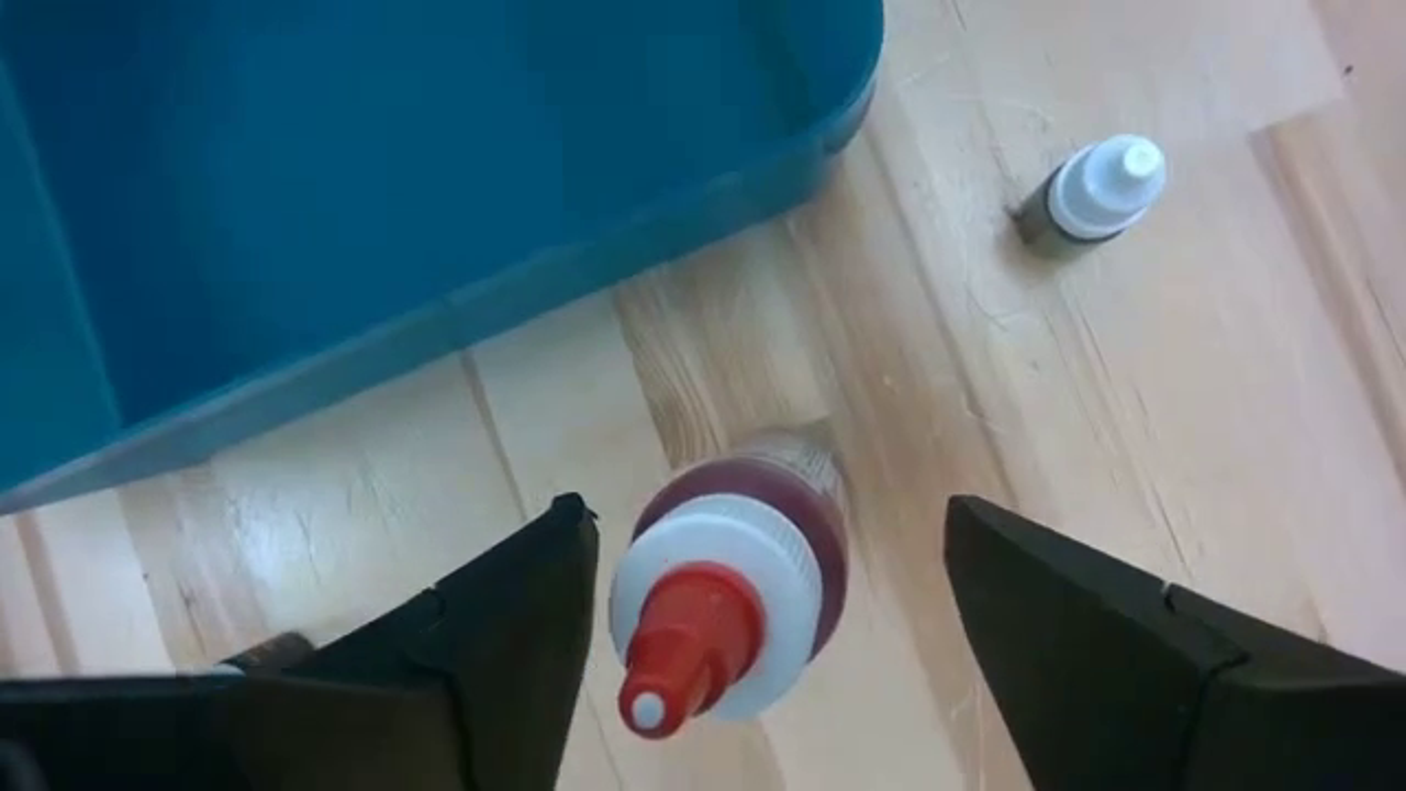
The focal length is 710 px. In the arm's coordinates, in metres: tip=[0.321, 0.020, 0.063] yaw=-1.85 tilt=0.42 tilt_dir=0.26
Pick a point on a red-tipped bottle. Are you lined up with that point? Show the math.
Red-tipped bottle: at (726, 583)
Where the gripper would land: (775, 521)
Error right in the picture ≈ -0.002 m
Error up in the picture ≈ -0.003 m
Picture right, in the arm's axes = (cos(yaw), sin(yaw)) = (cos(-1.85), sin(-1.85)) = (-0.276, -0.961)
Picture up, in the arm's axes = (-sin(yaw), cos(yaw)) = (0.961, -0.276)
Move = error right · picture right + error up · picture up = -0.002 · (-0.276, -0.961) + (-0.003) · (0.961, -0.276) = (-0.002, 0.003) m
Goal = tip + move = (0.321, 0.020) + (-0.002, 0.003) = (0.319, 0.023) m
Distance to move = √((-0.002)² + 0.003²) = 0.004 m
Lined up (within 0.02 m)? 0.004 < 0.02, so yes
